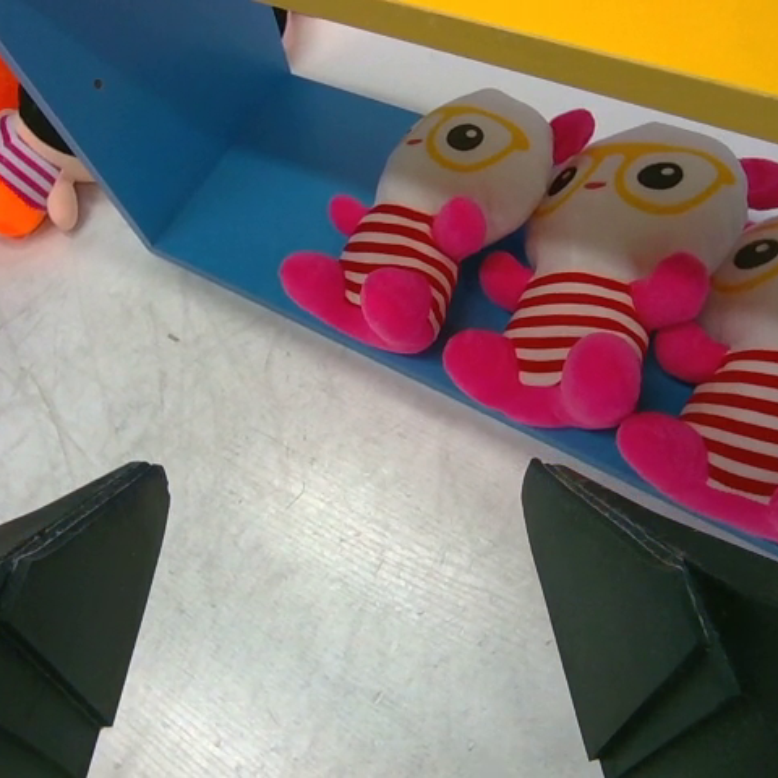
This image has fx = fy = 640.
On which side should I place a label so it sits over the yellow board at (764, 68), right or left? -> right
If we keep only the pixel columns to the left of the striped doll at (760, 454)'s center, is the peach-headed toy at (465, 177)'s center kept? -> yes
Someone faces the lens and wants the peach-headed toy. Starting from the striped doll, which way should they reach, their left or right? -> right
